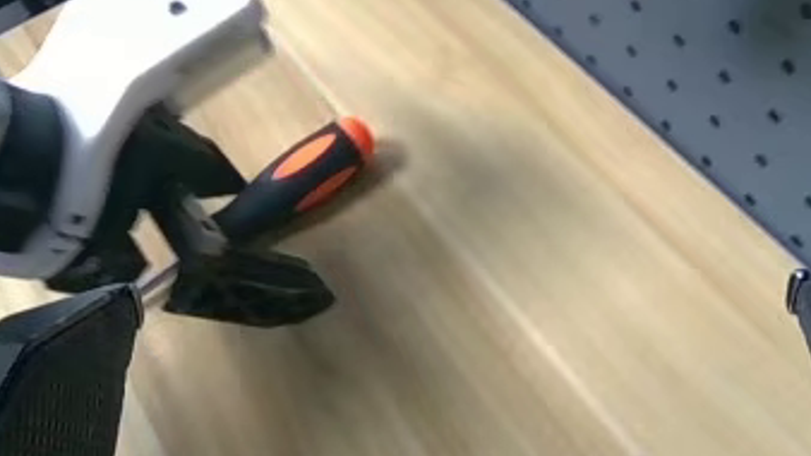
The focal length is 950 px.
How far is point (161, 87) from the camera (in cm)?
28.8
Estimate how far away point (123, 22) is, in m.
0.292
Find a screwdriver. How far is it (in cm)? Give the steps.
Location: (315, 169)
Edge pixels: (279, 156), (312, 206)
Span in pixels = √((312 − 279)² + (206 − 156)²) = 60 px
True span ≈ 2.5 cm
Distance = focal length × true span ÷ span in pixels = 950 × 2.5 ÷ 60 = 39.6 cm
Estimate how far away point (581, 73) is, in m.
0.431
